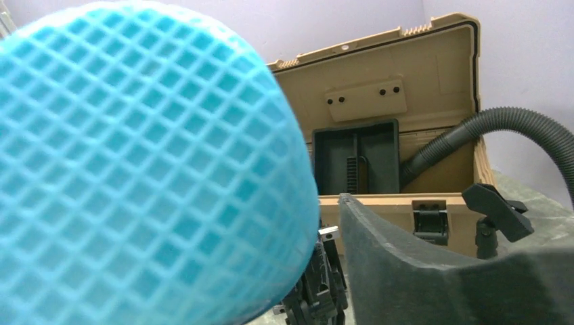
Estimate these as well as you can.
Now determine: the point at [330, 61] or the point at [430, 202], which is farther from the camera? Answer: point at [330, 61]
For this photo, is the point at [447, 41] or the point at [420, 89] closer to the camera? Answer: point at [447, 41]
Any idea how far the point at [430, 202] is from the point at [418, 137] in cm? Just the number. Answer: 22.7
